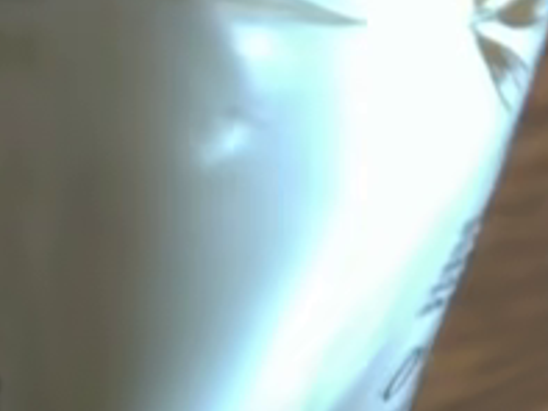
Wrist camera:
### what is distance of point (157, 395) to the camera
7.3 cm.

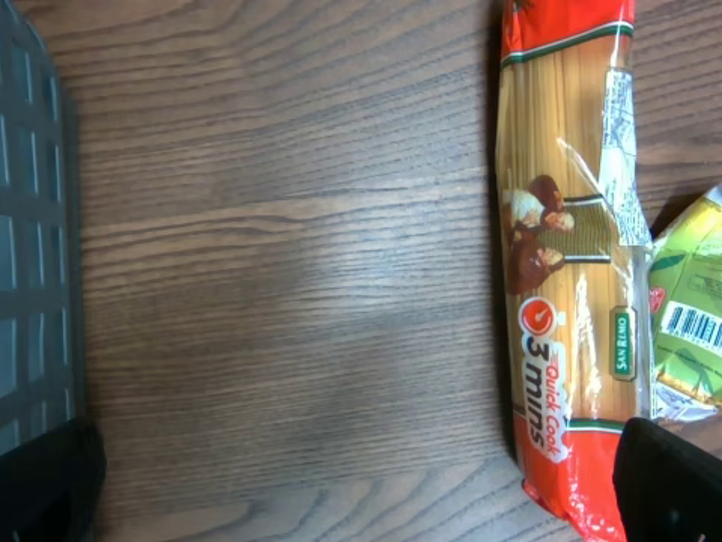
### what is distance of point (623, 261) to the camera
21.7 cm.

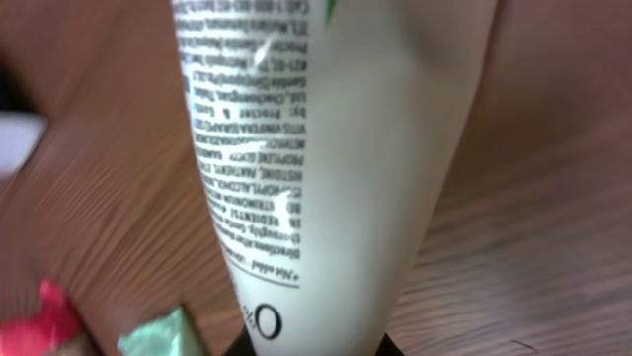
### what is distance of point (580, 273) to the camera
15.0 cm.

